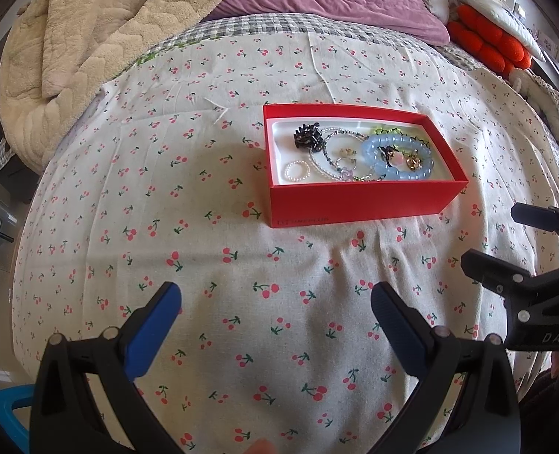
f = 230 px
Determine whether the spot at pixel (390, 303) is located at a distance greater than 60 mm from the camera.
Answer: Yes
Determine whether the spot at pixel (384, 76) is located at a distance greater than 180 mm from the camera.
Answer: Yes
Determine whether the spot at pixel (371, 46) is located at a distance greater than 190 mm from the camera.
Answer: Yes
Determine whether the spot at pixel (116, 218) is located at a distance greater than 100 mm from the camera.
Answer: Yes
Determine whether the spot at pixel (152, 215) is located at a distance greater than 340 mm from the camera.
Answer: No
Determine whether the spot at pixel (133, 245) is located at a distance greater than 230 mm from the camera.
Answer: No
